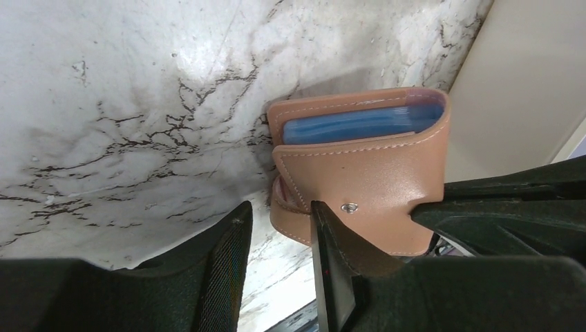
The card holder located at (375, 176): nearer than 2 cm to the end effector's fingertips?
No

